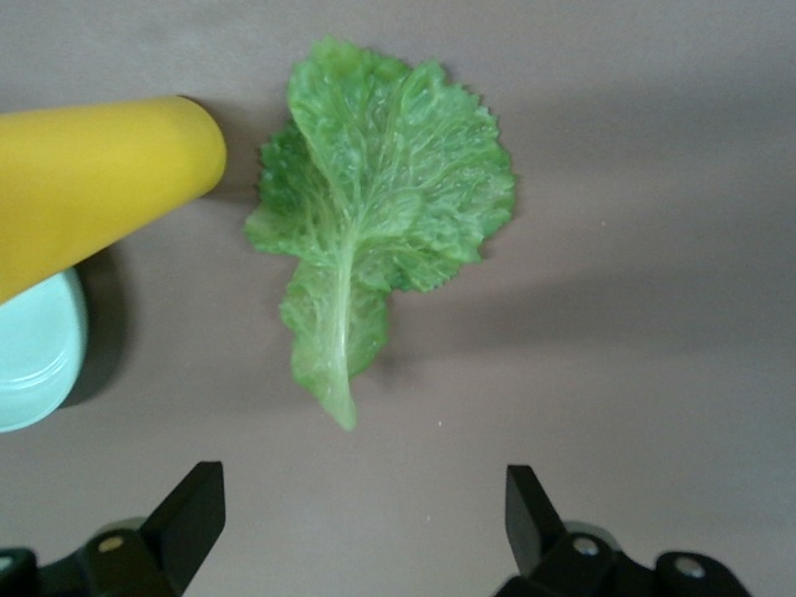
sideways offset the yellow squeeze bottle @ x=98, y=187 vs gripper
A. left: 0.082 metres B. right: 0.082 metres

A

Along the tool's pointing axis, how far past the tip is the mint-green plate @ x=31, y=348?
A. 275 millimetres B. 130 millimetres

B

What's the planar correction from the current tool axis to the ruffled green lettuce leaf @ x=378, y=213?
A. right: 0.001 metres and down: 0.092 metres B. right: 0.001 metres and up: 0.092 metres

B

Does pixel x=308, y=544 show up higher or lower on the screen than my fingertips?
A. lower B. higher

A

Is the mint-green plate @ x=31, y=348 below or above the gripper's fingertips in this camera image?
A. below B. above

B

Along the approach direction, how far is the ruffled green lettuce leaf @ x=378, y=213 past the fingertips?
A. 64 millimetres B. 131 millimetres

A

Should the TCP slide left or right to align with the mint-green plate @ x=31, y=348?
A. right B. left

B

